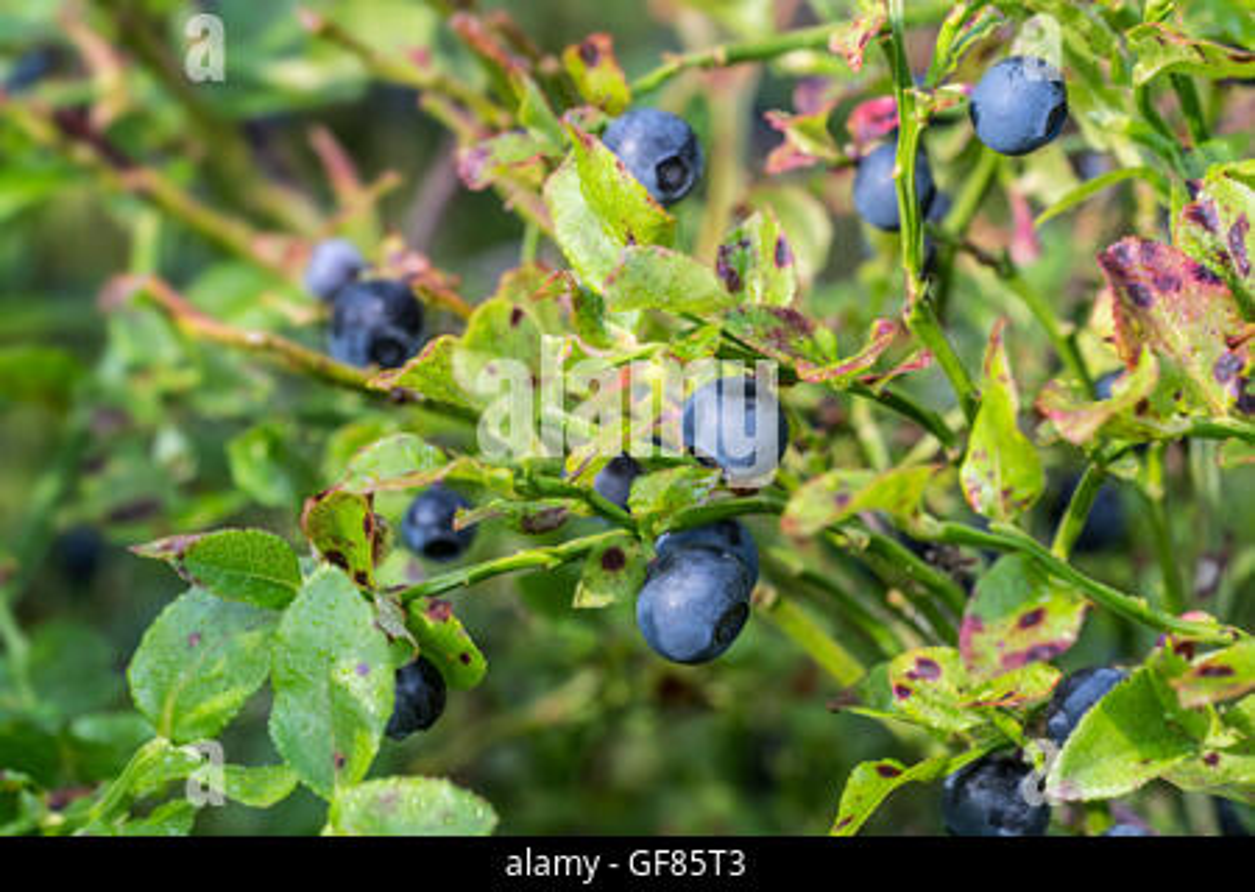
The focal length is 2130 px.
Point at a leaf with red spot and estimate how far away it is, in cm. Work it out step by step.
Position in the image: (999, 444)
Edge pixels: (999, 319), (1002, 519)
Apparent size = sqrt((1002 - 999)^2 + (519 - 319)^2) = 200 px
True size ≈ 1.3 cm
Depth = focal length * true size / apparent size = 2130 * 1.3 / 200 = 13.8 cm
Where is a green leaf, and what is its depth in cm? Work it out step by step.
Position in the image: (330, 684)
Edge pixels: (330, 567), (330, 795)
Apparent size = 795 - 567 = 228 px
True size ≈ 1.5 cm
Depth = focal length * true size / apparent size = 2130 * 1.5 / 228 = 14.0 cm
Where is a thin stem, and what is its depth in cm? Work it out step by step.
Position in the image: (1080, 581)
Edge pixels: (941, 525), (1231, 642)
Apparent size = sqrt((1231 - 941)^2 + (642 - 525)^2) = 313 px
True size ≈ 2.0 cm
Depth = focal length * true size / apparent size = 2130 * 2.0 / 313 = 13.6 cm
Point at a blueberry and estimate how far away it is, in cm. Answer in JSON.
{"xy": [695, 603], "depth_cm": 14.4}
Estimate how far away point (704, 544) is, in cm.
14.9
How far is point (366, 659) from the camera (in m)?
0.141
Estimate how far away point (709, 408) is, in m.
0.141
